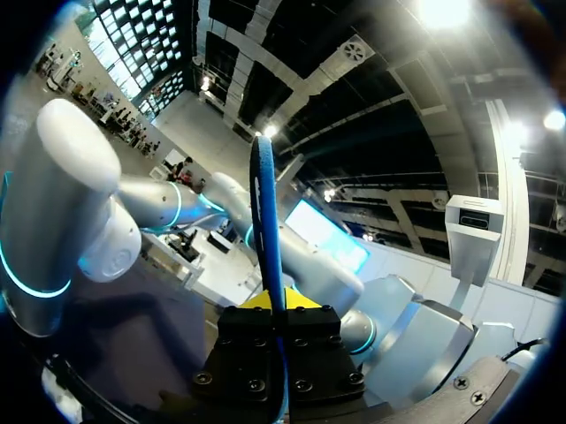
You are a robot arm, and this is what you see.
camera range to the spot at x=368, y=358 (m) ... 0.34
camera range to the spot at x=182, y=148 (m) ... 6.78
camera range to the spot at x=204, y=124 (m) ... 7.17
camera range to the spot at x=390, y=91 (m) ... 3.12
